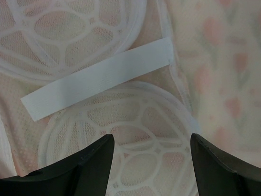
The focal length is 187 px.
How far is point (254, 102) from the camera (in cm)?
20.9
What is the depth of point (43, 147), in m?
0.164
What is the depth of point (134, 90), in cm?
17.7
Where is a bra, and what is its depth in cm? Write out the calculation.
Location: (95, 84)
Opposite edges: (26, 108), (171, 48)
Size in pixels = √((171 − 26)² + (108 − 48)²) = 157 px
Physical size ≈ 14.2 cm
Distance = focal length × physical size ÷ size in pixels = 187 × 14.2 ÷ 157 = 16.9 cm
